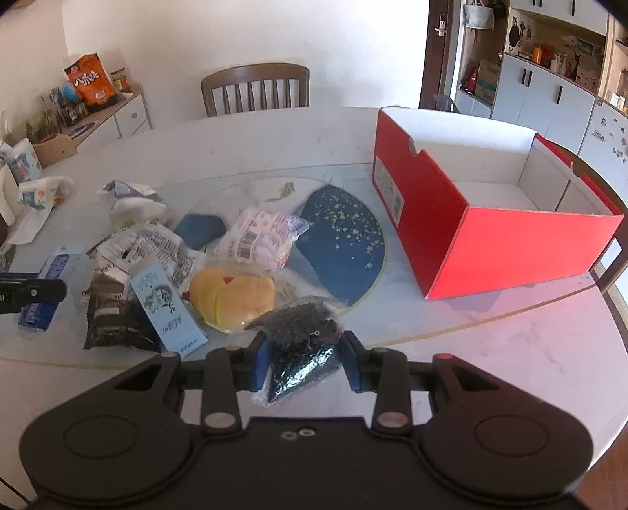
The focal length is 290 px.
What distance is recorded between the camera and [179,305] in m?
0.211

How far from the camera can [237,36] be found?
893 mm

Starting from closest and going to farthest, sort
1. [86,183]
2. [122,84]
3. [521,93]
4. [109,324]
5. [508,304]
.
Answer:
1. [109,324]
2. [508,304]
3. [86,183]
4. [122,84]
5. [521,93]

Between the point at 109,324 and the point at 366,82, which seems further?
the point at 366,82

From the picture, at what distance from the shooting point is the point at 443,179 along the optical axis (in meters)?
0.200

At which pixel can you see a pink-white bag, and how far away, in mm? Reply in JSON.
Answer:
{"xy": [263, 235], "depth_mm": 255}

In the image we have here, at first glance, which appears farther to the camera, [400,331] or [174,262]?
[174,262]

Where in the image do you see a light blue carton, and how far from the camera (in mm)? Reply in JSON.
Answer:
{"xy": [166, 310], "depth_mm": 208}

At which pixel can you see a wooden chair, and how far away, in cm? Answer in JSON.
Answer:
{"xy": [256, 73], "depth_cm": 100.1}

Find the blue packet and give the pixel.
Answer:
[43, 315]

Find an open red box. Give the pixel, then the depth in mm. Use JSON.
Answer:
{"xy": [490, 231], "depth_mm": 190}

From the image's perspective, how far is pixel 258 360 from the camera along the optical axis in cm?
10.1

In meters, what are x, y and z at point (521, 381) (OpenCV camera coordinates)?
(0.188, 0.099, 0.194)

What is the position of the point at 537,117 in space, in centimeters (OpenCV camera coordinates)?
(170.1, -112.3, 144.7)

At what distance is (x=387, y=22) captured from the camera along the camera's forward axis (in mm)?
896

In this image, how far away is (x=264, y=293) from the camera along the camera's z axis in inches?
8.41

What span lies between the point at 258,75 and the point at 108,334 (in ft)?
3.875

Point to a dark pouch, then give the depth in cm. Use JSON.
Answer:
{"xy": [114, 321], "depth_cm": 20.0}

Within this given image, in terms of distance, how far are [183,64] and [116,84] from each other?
300mm

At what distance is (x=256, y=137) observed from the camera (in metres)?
0.503

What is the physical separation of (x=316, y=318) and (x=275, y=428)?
0.084 meters

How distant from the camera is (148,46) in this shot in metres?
0.823

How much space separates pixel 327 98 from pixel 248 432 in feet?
4.537
